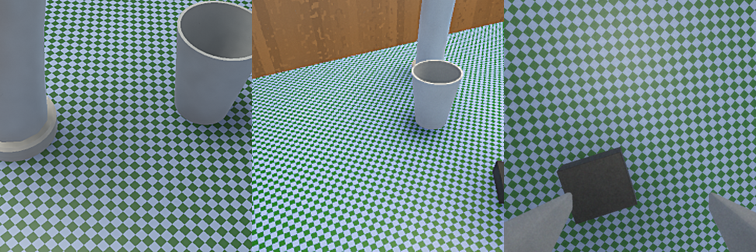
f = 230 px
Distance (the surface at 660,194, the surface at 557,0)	9.7in
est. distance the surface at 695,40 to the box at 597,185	7.6in
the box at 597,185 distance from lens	9.5in
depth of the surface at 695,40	10.0in
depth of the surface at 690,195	10.8in
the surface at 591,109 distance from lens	10.2in
